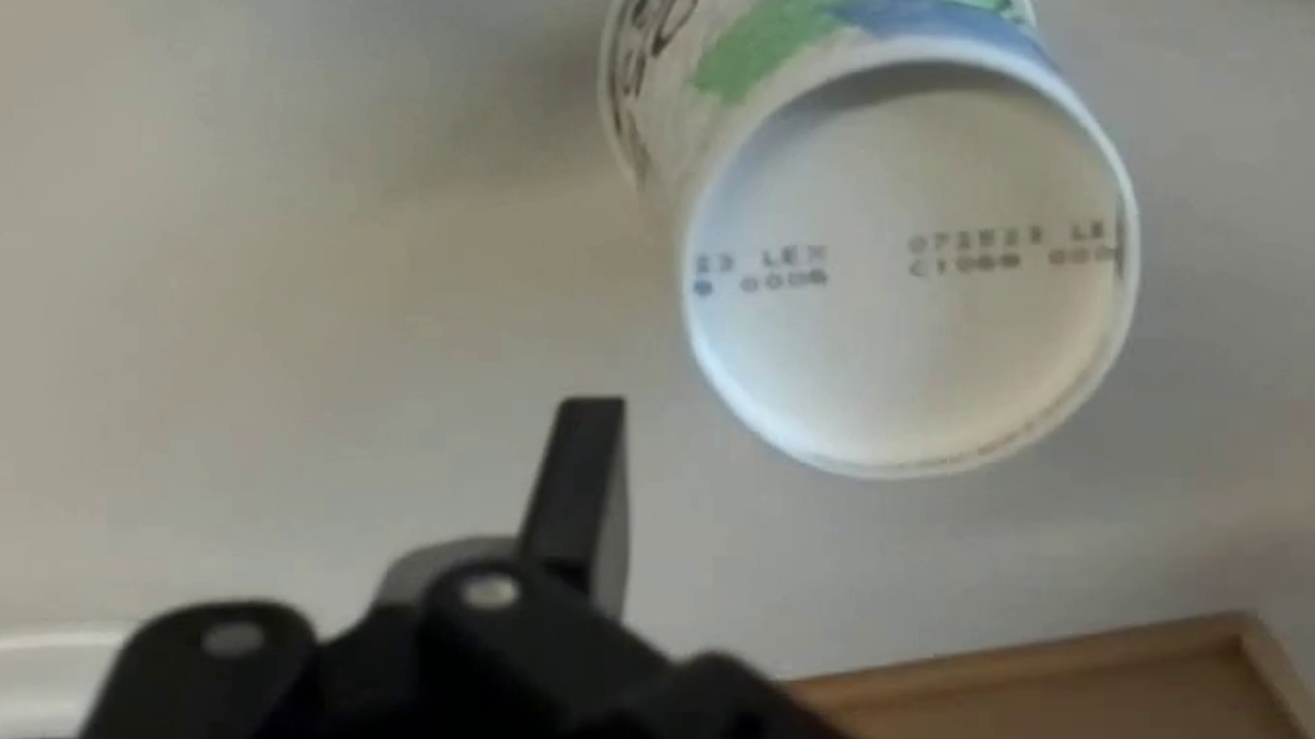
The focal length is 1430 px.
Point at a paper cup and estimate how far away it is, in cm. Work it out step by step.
Pixel: (862, 148)
Endpoints: (674, 244), (1071, 90)
Span in pixels = sqrt((1071 - 674)^2 + (244 - 90)^2) = 426 px
Real span: about 5.0 cm
Distance = focal length * real span / span in pixels = 1430 * 5.0 / 426 = 16.8 cm
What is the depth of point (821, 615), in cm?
33.7
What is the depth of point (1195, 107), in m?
0.294
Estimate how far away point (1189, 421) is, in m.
0.321
